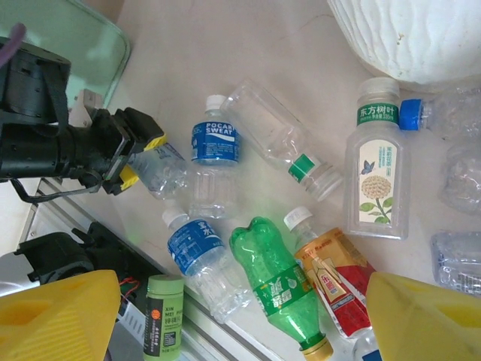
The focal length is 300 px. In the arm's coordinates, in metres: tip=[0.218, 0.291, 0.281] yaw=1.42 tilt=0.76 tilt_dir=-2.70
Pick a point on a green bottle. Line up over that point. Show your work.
Green bottle: at (278, 286)
Where the gripper would land: (350, 243)
Offset right in the picture ~ -0.069 m
Offset up in the picture ~ -0.044 m
Picture right, in the arm's axes = (cos(yaw), sin(yaw)) = (cos(1.42), sin(1.42)) = (0.150, 0.989)
Picture up, in the arm's axes = (-sin(yaw), cos(yaw)) = (-0.989, 0.150)
Move = offset right * picture right + offset up * picture up = -0.069 * (0.150, 0.989) + (-0.044) * (-0.989, 0.150) = (0.033, -0.075) m
New position = tip + move = (0.218, 0.291) + (0.033, -0.075) = (0.251, 0.216) m
Distance to move = sqrt(0.033**2 + (-0.075)**2) = 0.082 m
Lined up already (within 0.02 m)? 0.082 >= 0.02, so no
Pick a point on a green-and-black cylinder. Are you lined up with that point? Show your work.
Green-and-black cylinder: at (164, 316)
Where the gripper would land: (350, 243)
Offset right in the picture ~ -0.238 m
Offset up in the picture ~ -0.103 m
Picture right, in the arm's axes = (cos(yaw), sin(yaw)) = (cos(1.42), sin(1.42)) = (0.150, 0.989)
Picture up, in the arm's axes = (-sin(yaw), cos(yaw)) = (-0.989, 0.150)
Move = offset right * picture right + offset up * picture up = -0.238 * (0.150, 0.989) + (-0.103) * (-0.989, 0.150) = (0.066, -0.251) m
New position = tip + move = (0.218, 0.291) + (0.066, -0.251) = (0.284, 0.040) m
Distance to move = sqrt(0.066**2 + (-0.251)**2) = 0.260 m
Lined up (within 0.02 m)? 0.260 >= 0.02, so no
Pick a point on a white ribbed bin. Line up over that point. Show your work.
White ribbed bin: at (421, 37)
Where the gripper would land: (350, 243)
Offset right in the picture ~ 0.066 m
Offset up in the picture ~ 0.145 m
Picture right, in the arm's axes = (cos(yaw), sin(yaw)) = (cos(1.42), sin(1.42)) = (0.150, 0.989)
Picture up, in the arm's axes = (-sin(yaw), cos(yaw)) = (-0.989, 0.150)
Move = offset right * picture right + offset up * picture up = 0.066 * (0.150, 0.989) + 0.145 * (-0.989, 0.150) = (-0.134, 0.087) m
New position = tip + move = (0.218, 0.291) + (-0.134, 0.087) = (0.084, 0.378) m
Distance to move = sqrt((-0.134)**2 + 0.087**2) = 0.160 m
Lined up already (within 0.02 m)? 0.160 >= 0.02, so no
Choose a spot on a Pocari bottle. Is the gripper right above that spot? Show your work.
Pocari bottle: at (214, 143)
Where the gripper would land: (350, 243)
Offset right in the picture ~ -0.148 m
Offset up in the picture ~ 0.116 m
Picture right, in the arm's axes = (cos(yaw), sin(yaw)) = (cos(1.42), sin(1.42)) = (0.150, 0.989)
Picture up, in the arm's axes = (-sin(yaw), cos(yaw)) = (-0.989, 0.150)
Move = offset right * picture right + offset up * picture up = -0.148 * (0.150, 0.989) + 0.116 * (-0.989, 0.150) = (-0.137, -0.129) m
New position = tip + move = (0.218, 0.291) + (-0.137, -0.129) = (0.081, 0.162) m
Distance to move = sqrt((-0.137)**2 + (-0.129)**2) = 0.188 m
Lined up (within 0.02 m)? 0.188 >= 0.02, so no
